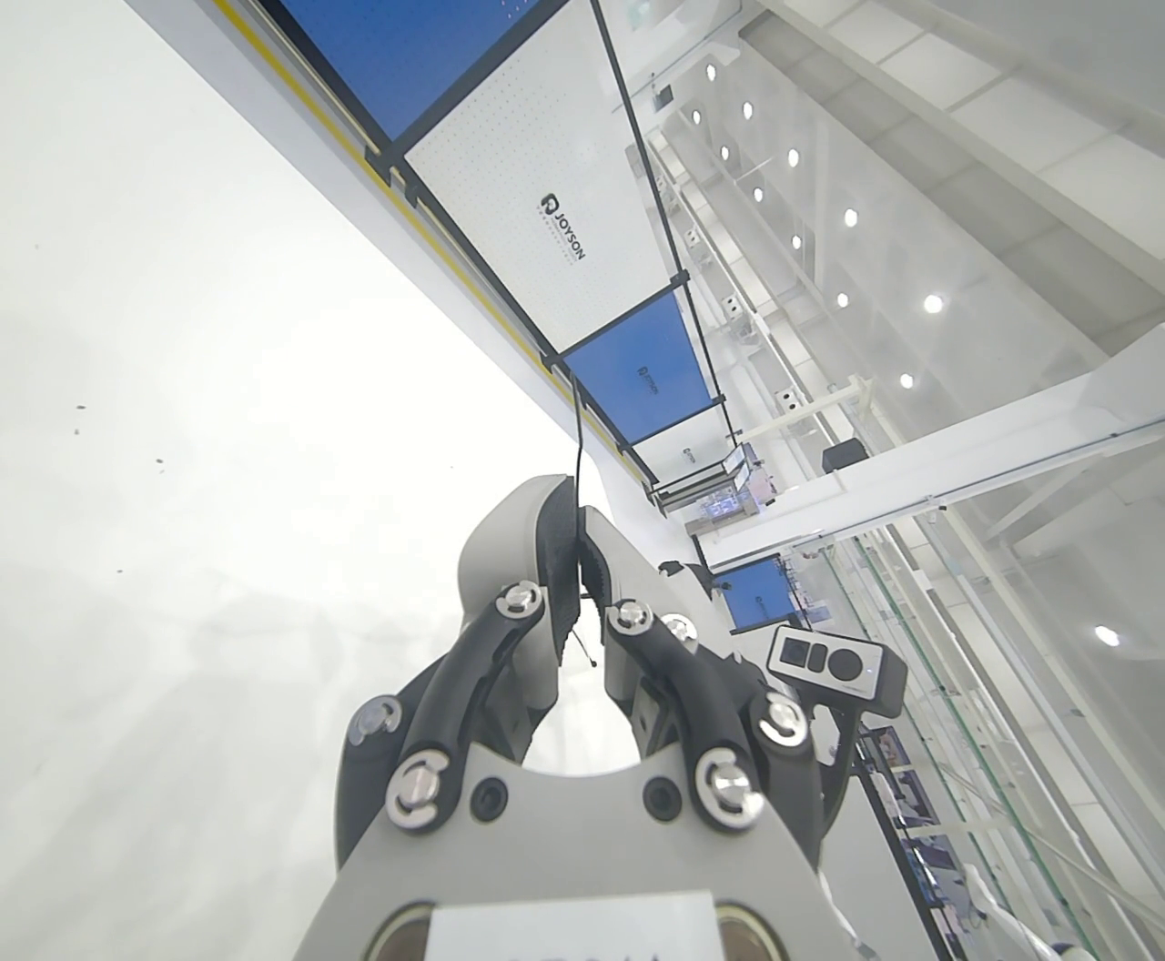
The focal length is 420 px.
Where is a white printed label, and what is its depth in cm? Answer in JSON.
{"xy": [649, 925], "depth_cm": 4.6}
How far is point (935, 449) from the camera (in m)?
2.732
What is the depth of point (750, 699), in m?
0.074
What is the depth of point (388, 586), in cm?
26.2
